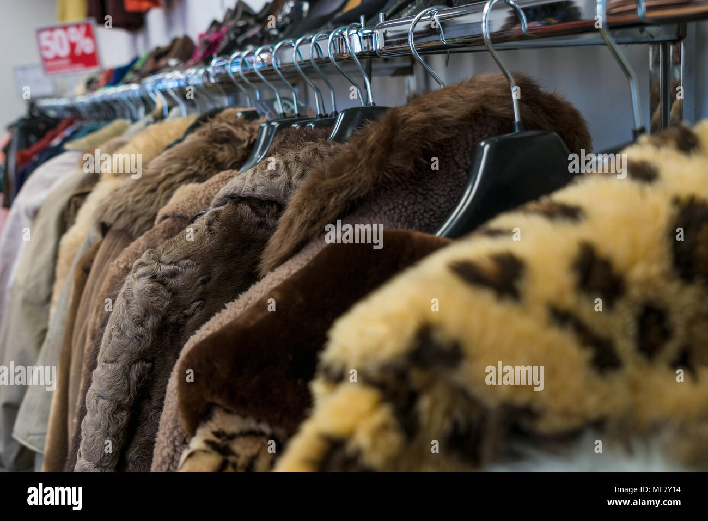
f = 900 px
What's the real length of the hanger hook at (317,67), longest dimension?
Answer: 12 cm.
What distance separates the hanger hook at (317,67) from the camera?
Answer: 134 cm.
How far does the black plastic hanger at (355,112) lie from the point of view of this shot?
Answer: 118 cm.
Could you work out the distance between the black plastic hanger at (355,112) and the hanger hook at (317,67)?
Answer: 20 cm.
